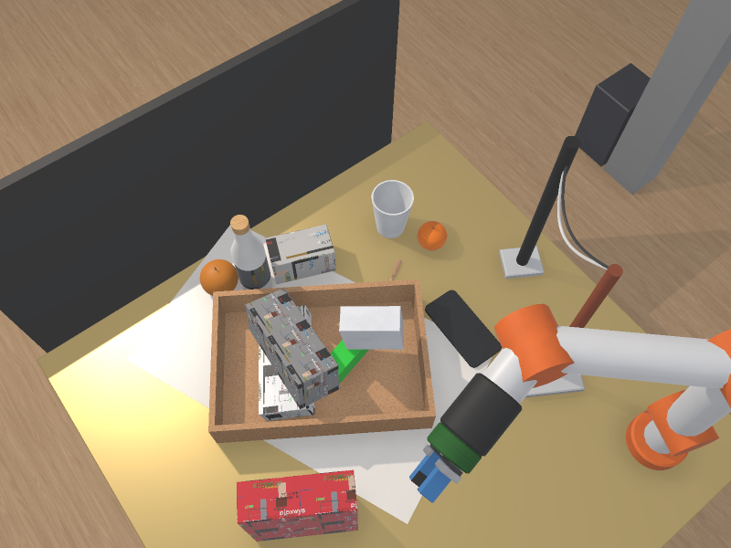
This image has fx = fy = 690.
Measured from the camera, the cup at (x=391, y=203) is 4.6 ft away.
The straight-line distance between the bottle at (x=249, y=257) and the cup at (x=391, y=203) is 1.1 ft.
Pixel (x=259, y=363) and the box at (x=301, y=254) sit about 0.7 ft from each other.
The bottle at (x=249, y=257) appears at a camera distance of 4.0 ft.
Pixel (x=295, y=271) and pixel (x=210, y=400) are 1.0 ft apart.
